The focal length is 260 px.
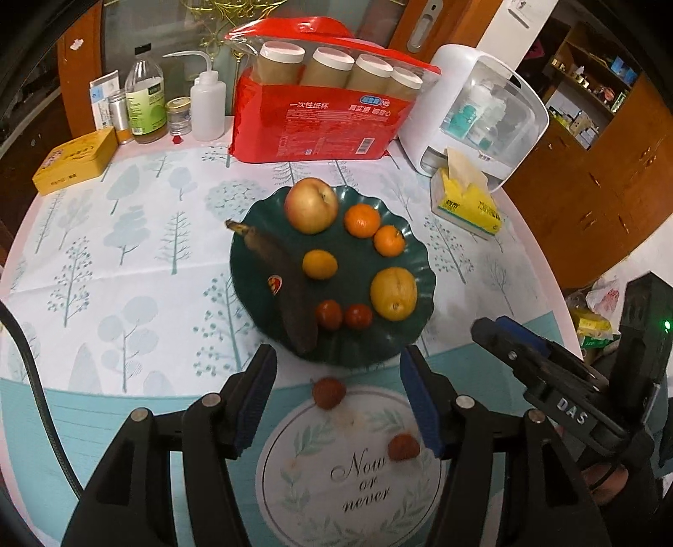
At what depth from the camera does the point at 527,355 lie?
0.394 feet

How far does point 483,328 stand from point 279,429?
0.192 meters

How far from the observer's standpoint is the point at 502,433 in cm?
6.1

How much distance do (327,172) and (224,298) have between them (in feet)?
0.862

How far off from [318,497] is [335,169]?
451 millimetres

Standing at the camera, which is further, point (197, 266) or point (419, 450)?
point (197, 266)

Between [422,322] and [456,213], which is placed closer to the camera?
[422,322]

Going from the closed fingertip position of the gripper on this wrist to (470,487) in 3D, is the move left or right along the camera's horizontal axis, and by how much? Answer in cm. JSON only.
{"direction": "right", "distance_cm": 3.3}

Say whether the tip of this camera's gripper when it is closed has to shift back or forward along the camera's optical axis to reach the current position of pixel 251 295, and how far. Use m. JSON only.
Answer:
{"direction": "forward", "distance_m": 0.110}

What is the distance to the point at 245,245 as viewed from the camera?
0.848 ft

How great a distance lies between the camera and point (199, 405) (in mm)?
70

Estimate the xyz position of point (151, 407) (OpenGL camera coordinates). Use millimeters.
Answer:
(-174, -115, -180)

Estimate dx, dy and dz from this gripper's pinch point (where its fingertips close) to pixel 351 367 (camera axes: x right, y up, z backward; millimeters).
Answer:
(15, -40, -101)

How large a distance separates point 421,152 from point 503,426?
1.561 feet

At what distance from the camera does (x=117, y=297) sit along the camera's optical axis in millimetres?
214

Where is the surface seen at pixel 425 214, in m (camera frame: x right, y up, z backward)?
(0.152, 0.120, -0.409)

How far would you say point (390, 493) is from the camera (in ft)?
0.653

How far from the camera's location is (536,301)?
1.323ft

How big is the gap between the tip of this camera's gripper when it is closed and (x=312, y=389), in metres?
0.112

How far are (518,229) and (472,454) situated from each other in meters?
0.641

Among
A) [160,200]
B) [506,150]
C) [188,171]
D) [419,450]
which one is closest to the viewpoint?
[419,450]

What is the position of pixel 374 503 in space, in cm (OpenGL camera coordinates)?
(4.0, -22.0, -19.1)

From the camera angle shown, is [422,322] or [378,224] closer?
[422,322]

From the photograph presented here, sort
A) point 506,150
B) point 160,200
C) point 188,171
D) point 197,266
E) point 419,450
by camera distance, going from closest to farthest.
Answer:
point 419,450, point 197,266, point 160,200, point 188,171, point 506,150

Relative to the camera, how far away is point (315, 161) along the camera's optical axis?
1.316ft

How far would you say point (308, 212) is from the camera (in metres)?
0.272

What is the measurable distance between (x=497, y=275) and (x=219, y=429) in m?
0.467
